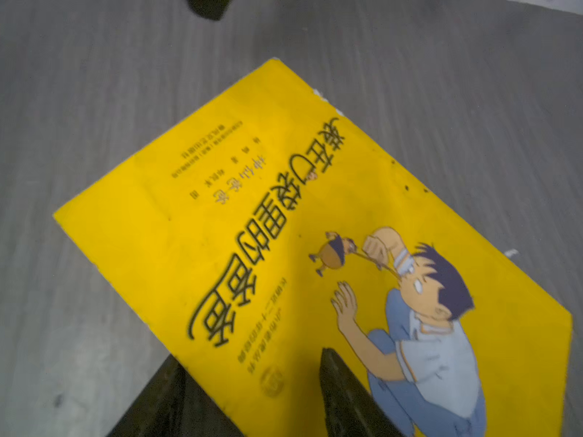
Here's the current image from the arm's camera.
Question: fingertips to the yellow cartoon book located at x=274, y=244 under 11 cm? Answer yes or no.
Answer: yes

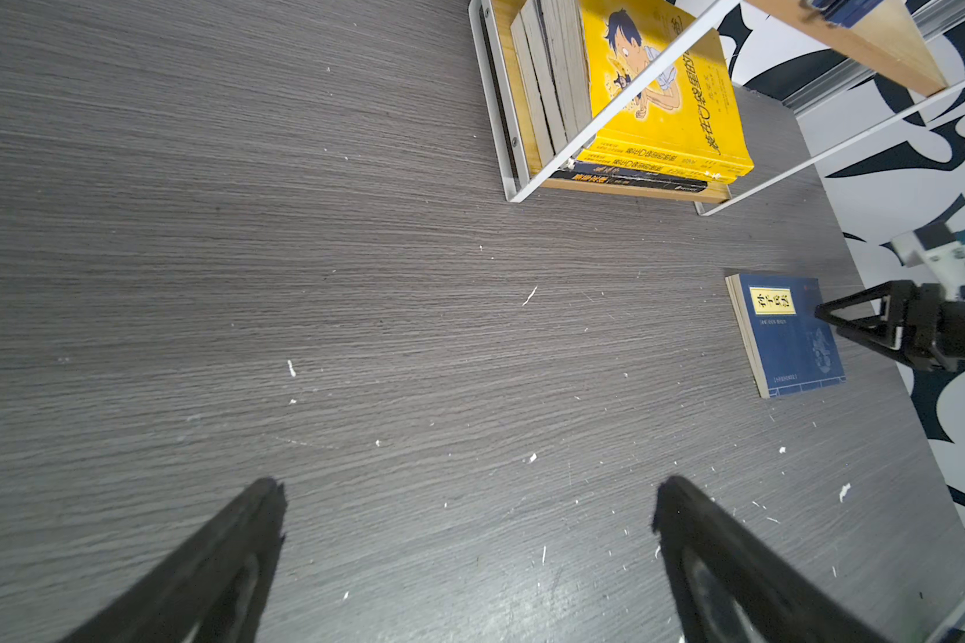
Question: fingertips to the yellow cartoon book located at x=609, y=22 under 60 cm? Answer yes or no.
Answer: yes

